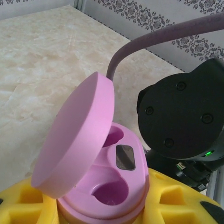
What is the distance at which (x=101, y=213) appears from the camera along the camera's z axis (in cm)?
6.2

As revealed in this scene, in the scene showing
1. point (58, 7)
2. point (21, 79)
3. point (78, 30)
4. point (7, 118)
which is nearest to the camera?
point (7, 118)

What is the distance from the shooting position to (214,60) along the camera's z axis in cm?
11.6

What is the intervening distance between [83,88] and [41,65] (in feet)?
1.420

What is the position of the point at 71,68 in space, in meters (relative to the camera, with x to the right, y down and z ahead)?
(-0.111, -0.119, 0.494)

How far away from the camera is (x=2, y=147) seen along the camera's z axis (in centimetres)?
29.7

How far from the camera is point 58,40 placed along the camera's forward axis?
0.563 metres

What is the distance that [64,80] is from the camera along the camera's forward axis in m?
0.454

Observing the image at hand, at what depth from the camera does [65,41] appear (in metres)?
0.571

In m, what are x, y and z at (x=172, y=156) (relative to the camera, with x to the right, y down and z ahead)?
(0.039, 0.029, 0.120)

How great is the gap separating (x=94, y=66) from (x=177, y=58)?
383mm

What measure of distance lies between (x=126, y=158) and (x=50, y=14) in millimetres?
729

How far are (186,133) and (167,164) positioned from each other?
8.3 cm

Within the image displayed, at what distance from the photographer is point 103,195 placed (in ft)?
0.252

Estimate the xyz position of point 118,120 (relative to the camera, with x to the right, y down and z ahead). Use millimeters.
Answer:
(14, 20, 424)

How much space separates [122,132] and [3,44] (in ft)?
1.672

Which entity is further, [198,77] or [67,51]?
[67,51]

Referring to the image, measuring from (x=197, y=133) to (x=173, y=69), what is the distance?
606 millimetres

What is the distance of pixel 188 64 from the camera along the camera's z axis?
736 millimetres

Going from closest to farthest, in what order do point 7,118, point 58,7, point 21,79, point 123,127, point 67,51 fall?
point 123,127, point 7,118, point 21,79, point 67,51, point 58,7

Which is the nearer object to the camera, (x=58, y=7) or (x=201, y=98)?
(x=201, y=98)

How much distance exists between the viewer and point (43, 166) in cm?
6.2

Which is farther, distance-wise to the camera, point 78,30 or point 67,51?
point 78,30
